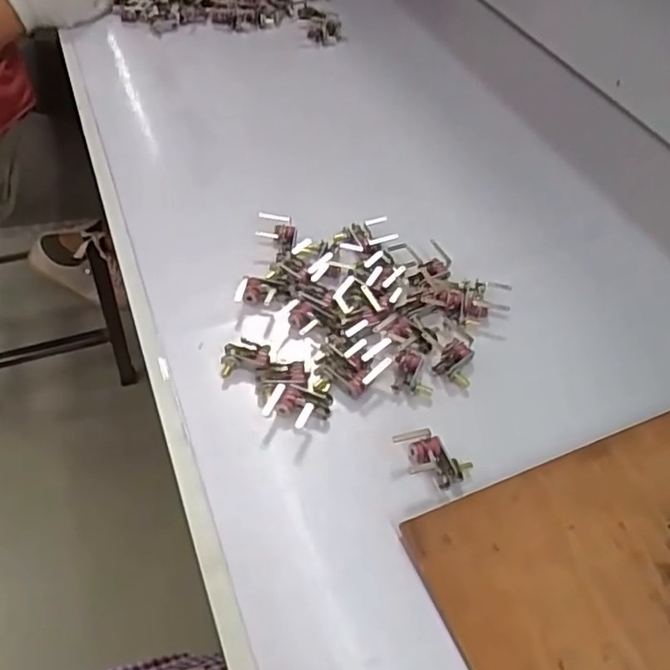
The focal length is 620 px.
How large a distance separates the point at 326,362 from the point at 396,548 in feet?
0.45

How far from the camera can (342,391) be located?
1.420 ft

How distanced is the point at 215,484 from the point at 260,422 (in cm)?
5.1

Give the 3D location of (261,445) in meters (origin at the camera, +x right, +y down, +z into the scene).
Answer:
(-0.049, 0.073, 0.412)

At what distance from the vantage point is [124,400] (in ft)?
4.35

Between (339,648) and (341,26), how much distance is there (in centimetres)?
73.9

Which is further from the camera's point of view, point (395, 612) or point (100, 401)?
point (100, 401)

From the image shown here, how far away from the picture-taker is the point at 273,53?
0.81 m

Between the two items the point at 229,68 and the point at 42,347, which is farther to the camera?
the point at 42,347

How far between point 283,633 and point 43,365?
1.13 metres

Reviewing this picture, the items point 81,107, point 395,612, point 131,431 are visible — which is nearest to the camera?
point 395,612

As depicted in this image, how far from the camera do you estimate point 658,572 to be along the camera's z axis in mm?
362

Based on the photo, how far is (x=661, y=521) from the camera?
1.252 ft

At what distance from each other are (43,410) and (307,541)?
1122mm

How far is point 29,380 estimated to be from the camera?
1.30 m

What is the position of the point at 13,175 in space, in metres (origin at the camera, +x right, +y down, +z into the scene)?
(-0.462, -0.229, 0.898)

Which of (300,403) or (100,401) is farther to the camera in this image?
(100,401)

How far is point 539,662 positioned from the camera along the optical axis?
32.7cm

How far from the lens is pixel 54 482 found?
1.35 m

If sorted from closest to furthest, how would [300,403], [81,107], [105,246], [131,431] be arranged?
[300,403]
[81,107]
[105,246]
[131,431]

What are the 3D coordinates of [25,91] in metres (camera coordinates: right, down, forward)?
(-0.436, -0.344, 0.879)

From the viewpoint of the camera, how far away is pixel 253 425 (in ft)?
1.37

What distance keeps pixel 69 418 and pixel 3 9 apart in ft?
2.74
